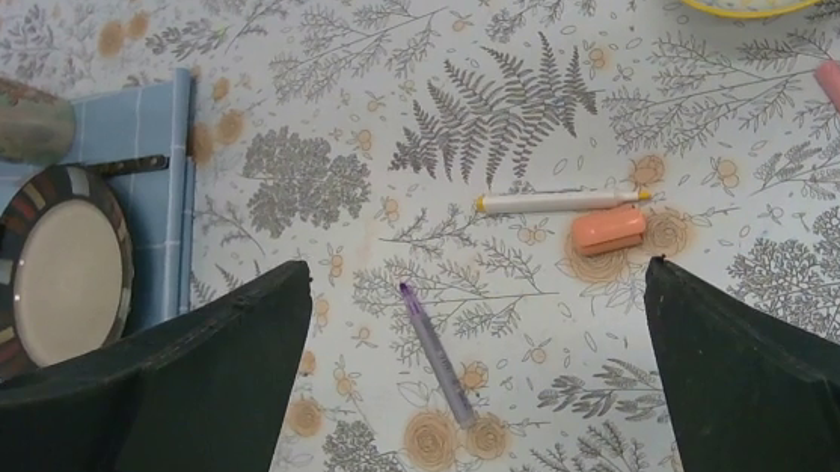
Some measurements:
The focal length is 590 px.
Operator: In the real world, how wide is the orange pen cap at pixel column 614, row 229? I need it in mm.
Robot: 23
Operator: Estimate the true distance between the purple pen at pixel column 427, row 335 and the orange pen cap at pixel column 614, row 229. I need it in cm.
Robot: 14.5
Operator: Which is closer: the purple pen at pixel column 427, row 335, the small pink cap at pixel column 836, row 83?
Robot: small pink cap
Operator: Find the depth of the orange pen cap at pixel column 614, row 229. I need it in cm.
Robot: 34.6
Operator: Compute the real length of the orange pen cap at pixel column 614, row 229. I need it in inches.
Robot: 1.7
